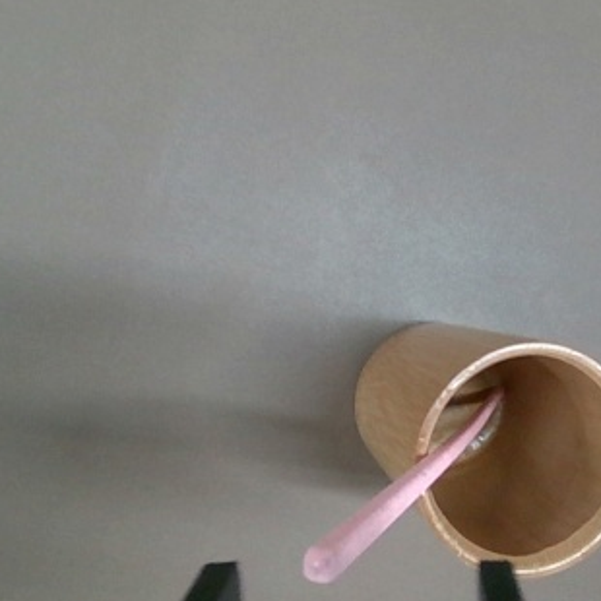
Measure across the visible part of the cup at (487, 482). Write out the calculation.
Actual span ≈ 7.4 cm
Edge pixels: (471, 563), (516, 338)
Span in pixels = √((516 - 471)² + (563 - 338)²) = 229 px
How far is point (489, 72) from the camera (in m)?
0.348
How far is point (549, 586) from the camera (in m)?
0.376
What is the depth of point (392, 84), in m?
0.338
